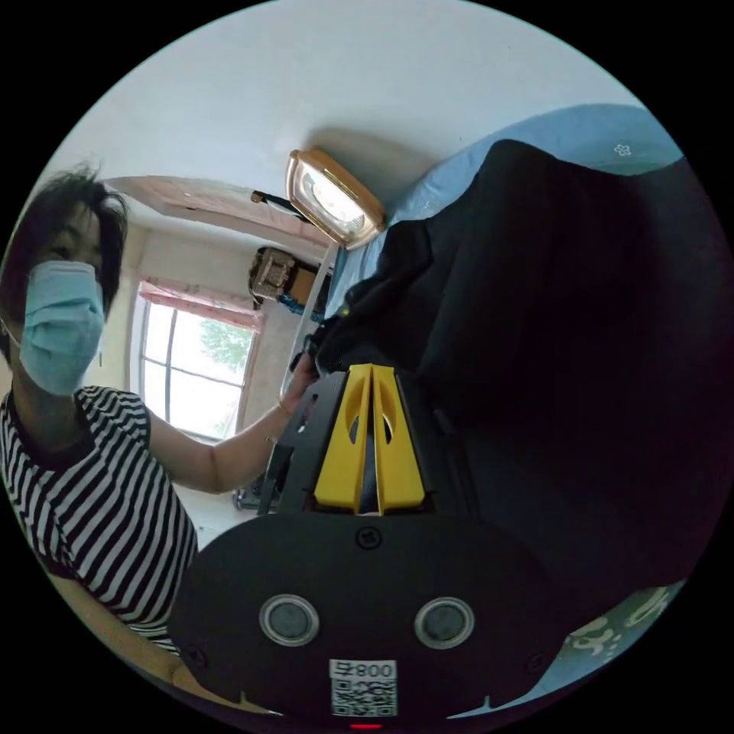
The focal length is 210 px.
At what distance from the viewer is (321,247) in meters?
1.627

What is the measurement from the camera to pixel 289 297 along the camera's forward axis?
202.1cm

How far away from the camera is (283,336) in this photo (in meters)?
2.587

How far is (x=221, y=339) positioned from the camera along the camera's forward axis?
247.5 centimetres

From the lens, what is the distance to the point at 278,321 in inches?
99.06

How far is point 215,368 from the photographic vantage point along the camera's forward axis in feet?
8.448

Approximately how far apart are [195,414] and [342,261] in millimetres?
3357

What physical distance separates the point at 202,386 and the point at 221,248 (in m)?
1.921

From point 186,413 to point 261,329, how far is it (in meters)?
1.934

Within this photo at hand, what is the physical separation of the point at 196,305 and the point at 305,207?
245.5 cm

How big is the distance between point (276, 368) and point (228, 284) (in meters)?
1.263

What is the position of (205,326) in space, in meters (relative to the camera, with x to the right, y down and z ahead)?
(-2.214, -0.623, 2.353)

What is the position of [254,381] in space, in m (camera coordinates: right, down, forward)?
(-1.572, 0.114, 2.666)

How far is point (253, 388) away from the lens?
2.690 meters

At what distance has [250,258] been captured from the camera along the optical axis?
7.114 feet

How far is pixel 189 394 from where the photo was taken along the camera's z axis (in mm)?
2555

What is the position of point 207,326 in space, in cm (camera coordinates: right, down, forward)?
(-217.9, -63.2, 236.2)
